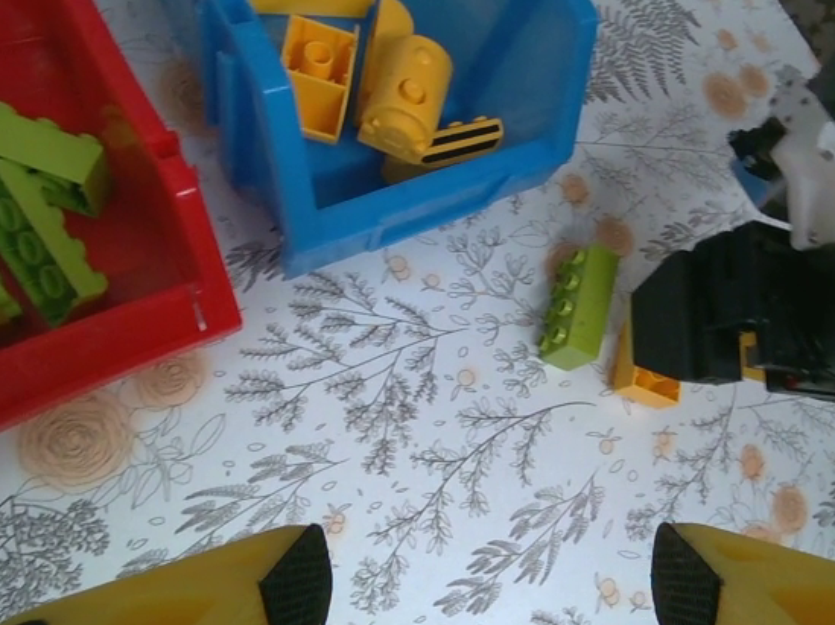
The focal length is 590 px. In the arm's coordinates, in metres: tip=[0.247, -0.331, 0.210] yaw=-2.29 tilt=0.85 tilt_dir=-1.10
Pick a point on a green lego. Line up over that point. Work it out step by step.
Green lego: at (578, 306)
Where the gripper would land: (321, 540)
Error right in the image ≈ 0.119 m
Error up in the image ≈ 0.115 m
Image right, in the arm's axes = (cos(yaw), sin(yaw)) = (cos(-2.29), sin(-2.29)) = (-0.659, -0.752)
Image up, in the arm's axes = (-sin(yaw), cos(yaw)) = (0.752, -0.659)
Move = error right * image right + error up * image up = 0.119 * (-0.659, -0.752) + 0.115 * (0.752, -0.659) = (0.008, -0.165) m
Goal = tip + move = (0.247, -0.331) + (0.008, -0.165) = (0.255, -0.496) m
Length of the move = sqrt(0.008^2 + (-0.165)^2) = 0.165 m
Lined up already (within 0.02 m)? 0.165 >= 0.02, so no
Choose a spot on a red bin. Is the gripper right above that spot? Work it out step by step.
Red bin: at (126, 352)
Where the gripper would land: (321, 540)
Error right in the image ≈ -0.083 m
Error up in the image ≈ 0.069 m
Image right, in the arm's axes = (cos(yaw), sin(yaw)) = (cos(-2.29), sin(-2.29)) = (-0.659, -0.752)
Image up, in the arm's axes = (-sin(yaw), cos(yaw)) = (0.752, -0.659)
Move = error right * image right + error up * image up = -0.083 * (-0.659, -0.752) + 0.069 * (0.752, -0.659) = (0.107, 0.017) m
Goal = tip + move = (0.247, -0.331) + (0.107, 0.017) = (0.354, -0.314) m
Length of the move = sqrt(0.107^2 + 0.017^2) = 0.108 m
Lined up (within 0.02 m)? 0.108 >= 0.02, so no
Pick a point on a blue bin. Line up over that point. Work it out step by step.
Blue bin: at (429, 196)
Where the gripper would land: (321, 540)
Error right in the image ≈ 0.030 m
Error up in the image ≈ 0.147 m
Image right, in the arm's axes = (cos(yaw), sin(yaw)) = (cos(-2.29), sin(-2.29)) = (-0.659, -0.752)
Image up, in the arm's axes = (-sin(yaw), cos(yaw)) = (0.752, -0.659)
Move = error right * image right + error up * image up = 0.030 * (-0.659, -0.752) + 0.147 * (0.752, -0.659) = (0.091, -0.119) m
Goal = tip + move = (0.247, -0.331) + (0.091, -0.119) = (0.338, -0.450) m
Length of the move = sqrt(0.091^2 + (-0.119)^2) = 0.150 m
Lined up already (within 0.02 m)? 0.150 >= 0.02, so no
